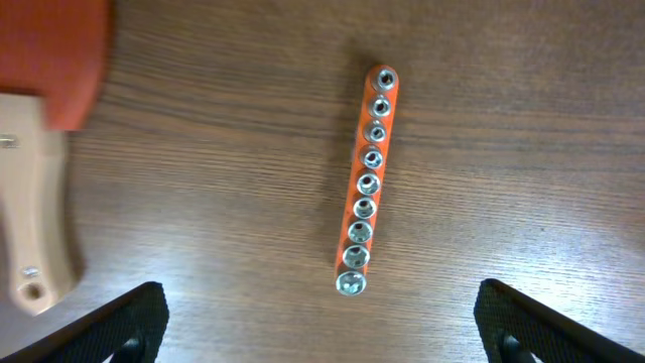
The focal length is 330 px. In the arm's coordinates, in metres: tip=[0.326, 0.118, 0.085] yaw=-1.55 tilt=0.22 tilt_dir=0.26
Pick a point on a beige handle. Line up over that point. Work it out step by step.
Beige handle: at (32, 145)
Going straight down, the gripper lands at: (330, 202)
Error right in the picture ≈ -0.153 m
Error up in the picture ≈ 0.032 m
Picture right, in the arm's axes = (cos(yaw), sin(yaw)) = (cos(-1.55), sin(-1.55)) = (0.021, -1.000)
Picture up, in the arm's axes = (-sin(yaw), cos(yaw)) = (1.000, 0.021)
Move = error right · picture right + error up · picture up = -0.153 · (0.021, -1.000) + 0.032 · (1.000, 0.021) = (0.029, 0.154) m
Goal = tip + move = (0.326, 0.118) + (0.029, 0.154) = (0.355, 0.272) m
Distance to move = √(0.029² + 0.154²) = 0.157 m
Lined up already (within 0.02 m)? 0.157 ≥ 0.02, so no
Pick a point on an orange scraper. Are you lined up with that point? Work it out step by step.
Orange scraper: at (52, 29)
Going straight down, the gripper lands at: (330, 202)
Error right in the picture ≈ -0.138 m
Error up in the picture ≈ 0.089 m
Picture right, in the arm's axes = (cos(yaw), sin(yaw)) = (cos(-1.55), sin(-1.55)) = (0.021, -1.000)
Picture up, in the arm's axes = (-sin(yaw), cos(yaw)) = (1.000, 0.021)
Move = error right · picture right + error up · picture up = -0.138 · (0.021, -1.000) + 0.089 · (1.000, 0.021) = (0.086, 0.140) m
Goal = tip + move = (0.326, 0.118) + (0.086, 0.140) = (0.412, 0.258) m
Distance to move = √(0.086² + 0.140²) = 0.164 m
Lined up (within 0.02 m)? 0.164 ≥ 0.02, so no
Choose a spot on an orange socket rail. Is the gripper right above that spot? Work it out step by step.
Orange socket rail: at (370, 146)
Going straight down, the gripper lands at: (330, 202)
Error right in the picture ≈ 0.020 m
Error up in the picture ≈ 0.035 m
Picture right, in the arm's axes = (cos(yaw), sin(yaw)) = (cos(-1.55), sin(-1.55)) = (0.021, -1.000)
Picture up, in the arm's axes = (-sin(yaw), cos(yaw)) = (1.000, 0.021)
Move = error right · picture right + error up · picture up = 0.020 · (0.021, -1.000) + 0.035 · (1.000, 0.021) = (0.035, -0.019) m
Goal = tip + move = (0.326, 0.118) + (0.035, -0.019) = (0.361, 0.099) m
Distance to move = √(0.035² + (-0.019)²) = 0.040 m
Lined up (within 0.02 m)? 0.040 ≥ 0.02, so no
